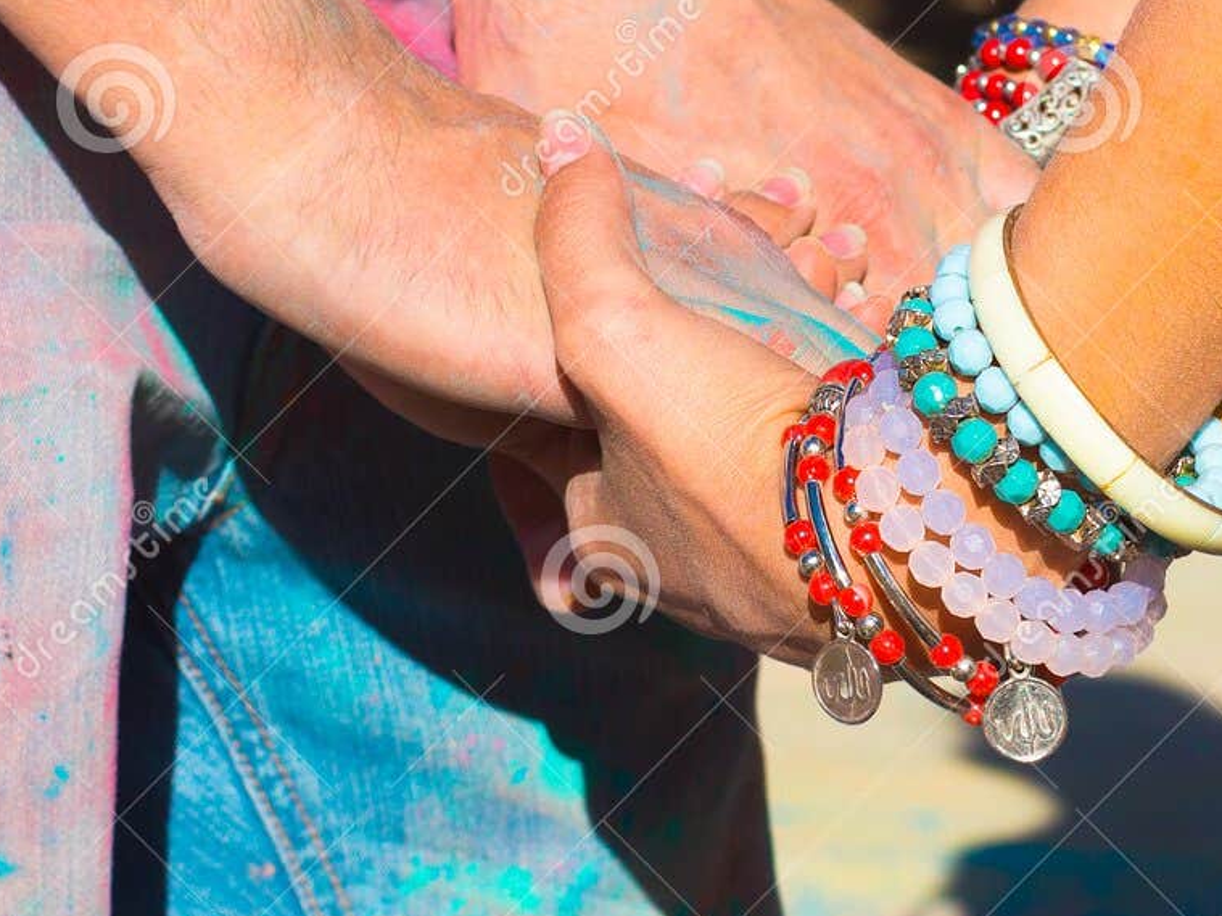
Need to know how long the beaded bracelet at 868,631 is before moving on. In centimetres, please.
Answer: 7.4 cm.
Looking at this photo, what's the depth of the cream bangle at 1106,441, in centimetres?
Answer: 62.1 cm.
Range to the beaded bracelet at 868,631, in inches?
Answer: 25.8 in.
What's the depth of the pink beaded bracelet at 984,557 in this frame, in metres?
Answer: 0.643 m.
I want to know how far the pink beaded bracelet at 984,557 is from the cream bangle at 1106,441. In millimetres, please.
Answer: 36 mm.
